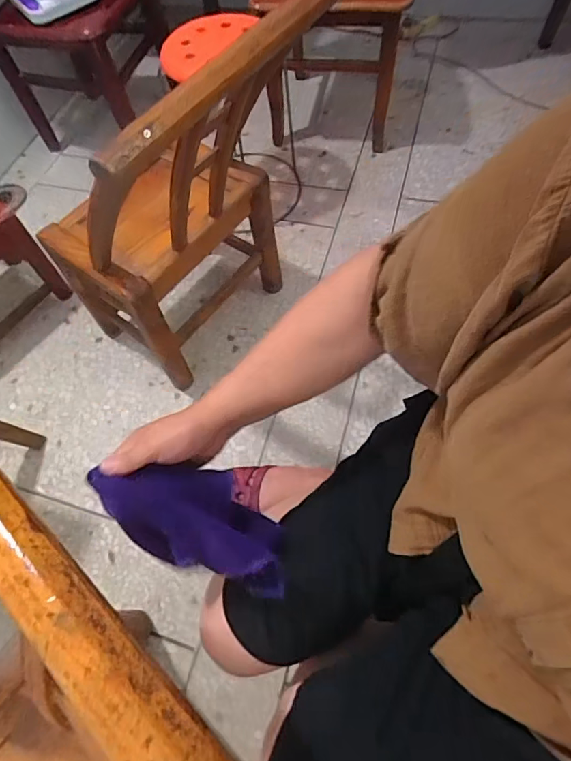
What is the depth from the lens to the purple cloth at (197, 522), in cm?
46.0
